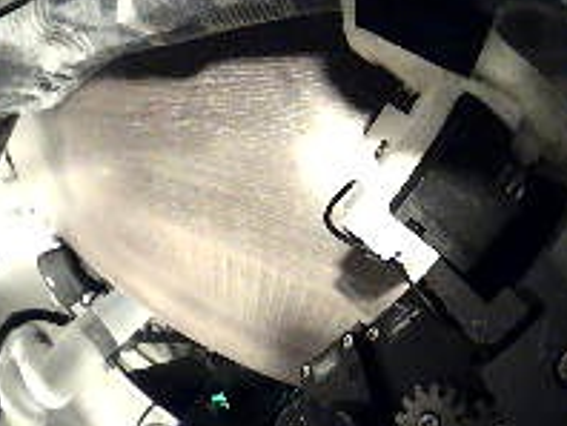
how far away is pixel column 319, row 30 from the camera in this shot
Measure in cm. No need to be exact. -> Roughly 7 cm
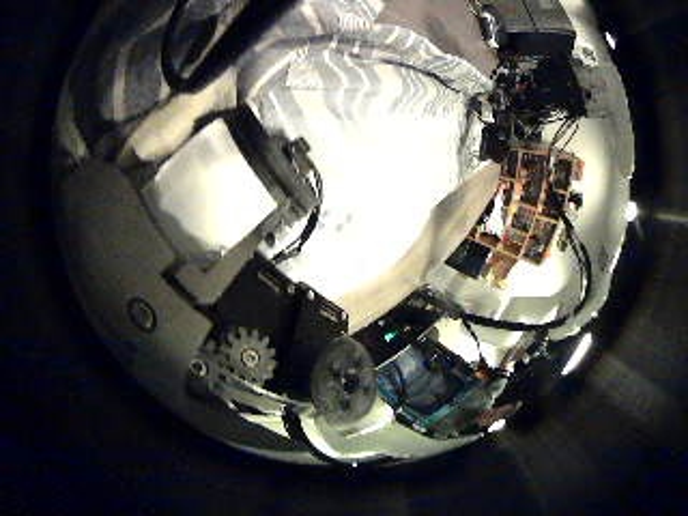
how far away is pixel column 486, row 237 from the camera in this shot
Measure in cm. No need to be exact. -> Roughly 192 cm
